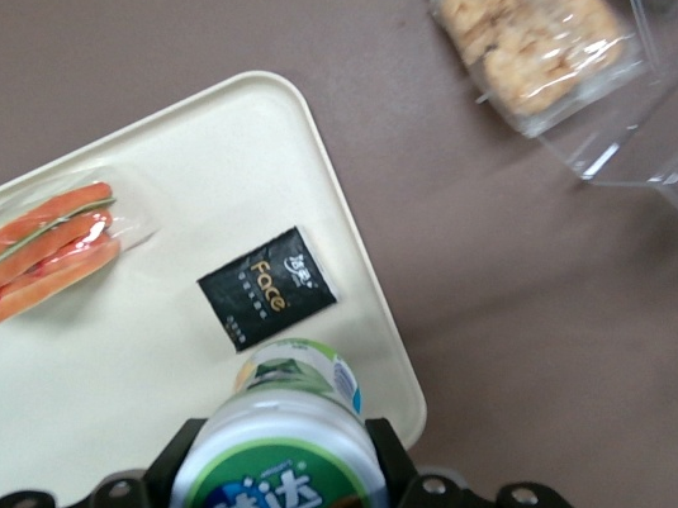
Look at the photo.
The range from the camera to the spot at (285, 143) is 31.5 centimeters.
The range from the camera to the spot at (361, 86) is 31.1 centimeters.
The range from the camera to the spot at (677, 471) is 32.6 centimeters.
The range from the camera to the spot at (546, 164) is 30.9 centimeters.
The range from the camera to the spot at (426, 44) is 30.6 centimeters.
